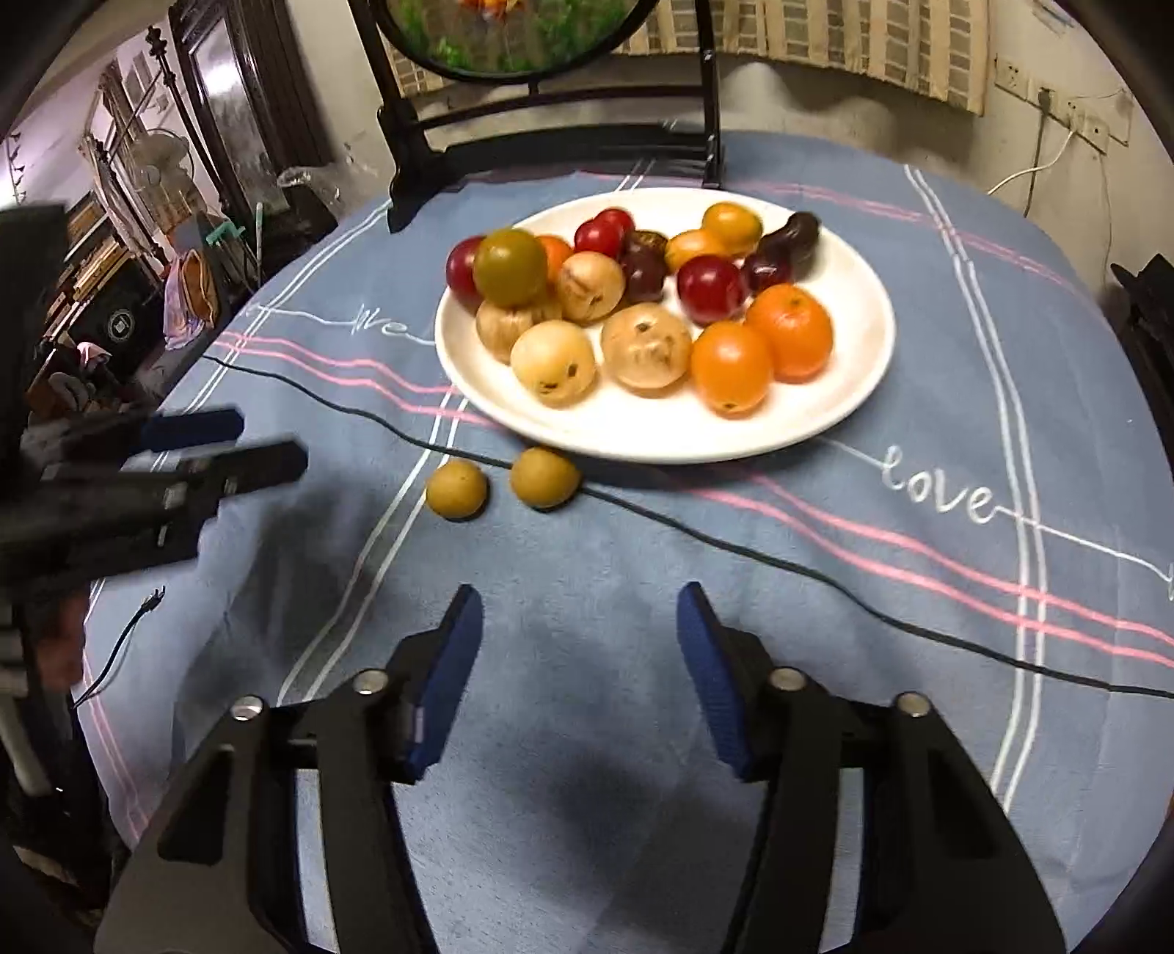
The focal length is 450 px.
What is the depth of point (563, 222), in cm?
29.3
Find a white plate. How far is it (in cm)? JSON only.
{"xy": [617, 425], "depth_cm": 20.3}
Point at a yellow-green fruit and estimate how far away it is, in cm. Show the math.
Position in the image: (544, 478)
Opposite edges: (514, 462), (571, 496)
Size in the image = √((571 − 514)² + (496 − 462)²) = 66 px
True size ≈ 2.7 cm
Depth = focal length × true size ÷ size in the image = 450 × 2.7 ÷ 66 = 18.4 cm
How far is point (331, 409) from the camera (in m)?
0.26
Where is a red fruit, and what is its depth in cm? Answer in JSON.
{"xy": [711, 293], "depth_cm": 21.1}
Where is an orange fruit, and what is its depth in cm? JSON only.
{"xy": [789, 316], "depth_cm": 17.9}
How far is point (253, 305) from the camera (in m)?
0.37
